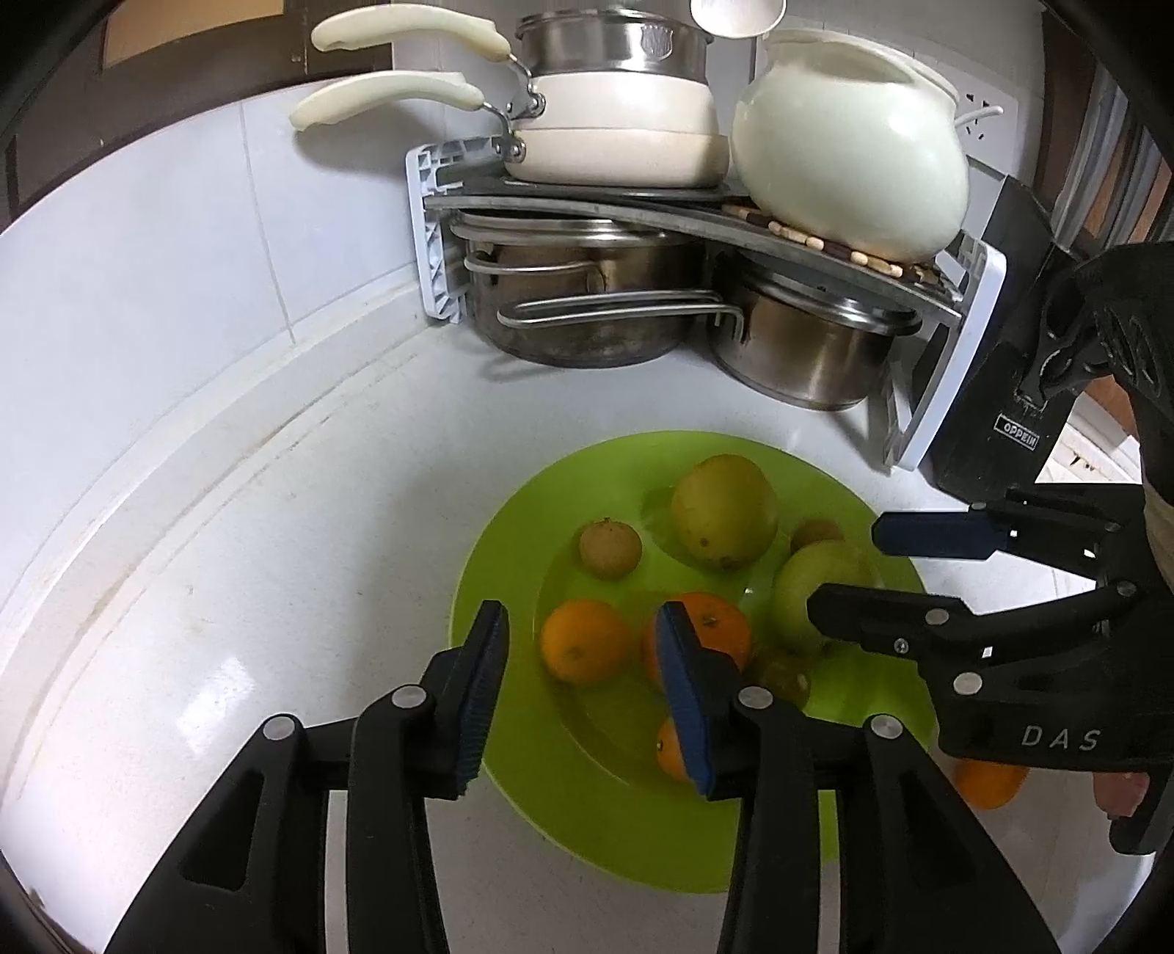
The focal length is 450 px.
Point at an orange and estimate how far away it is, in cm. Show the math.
Pixel: (585, 641)
Opposite edges: (544, 661), (624, 621)
Span in pixels = √((624 - 544)² + (661 - 621)²) = 89 px
Actual span ≈ 3.3 cm
Depth = focal length × actual span / span in pixels = 450 × 3.3 / 89 = 16.7 cm
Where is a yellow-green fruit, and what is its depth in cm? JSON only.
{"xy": [723, 508], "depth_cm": 18.0}
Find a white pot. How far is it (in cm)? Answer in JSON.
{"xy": [805, 153], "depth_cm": 15.9}
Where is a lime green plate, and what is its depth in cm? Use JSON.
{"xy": [572, 756], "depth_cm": 14.2}
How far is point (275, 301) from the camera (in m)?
0.249
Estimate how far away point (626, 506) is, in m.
0.227
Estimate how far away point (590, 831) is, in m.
0.119
